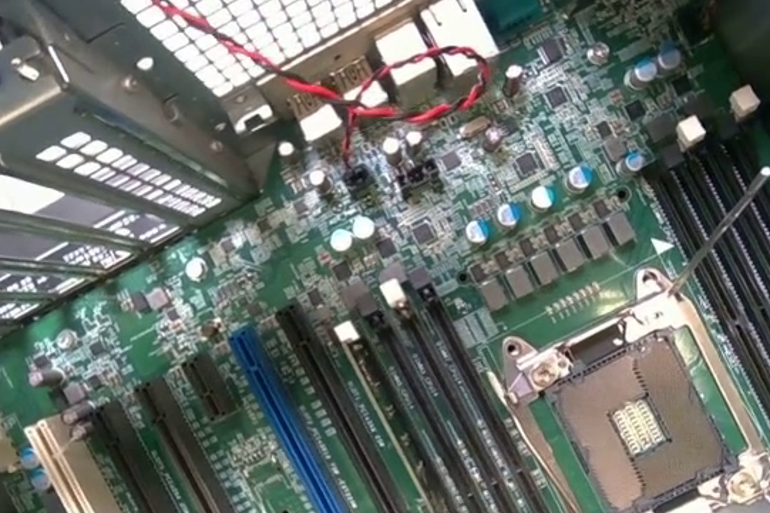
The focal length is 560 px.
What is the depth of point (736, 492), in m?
0.205
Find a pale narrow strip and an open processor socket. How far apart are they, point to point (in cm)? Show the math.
Pale narrow strip: pixel (377, 412), depth ≈ 21.2 cm
Open processor socket: pixel (638, 433), depth ≈ 21.2 cm
Gap in the image plane ≈ 9.9 cm
Depth gap = 21.2 − 21.2 = 0.0 cm
Distance = √(gap in the image plane² + depth gap²) = √(9.9² + 0.0²) = 9.9 cm
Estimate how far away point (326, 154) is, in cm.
21.3
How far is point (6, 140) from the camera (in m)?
0.110
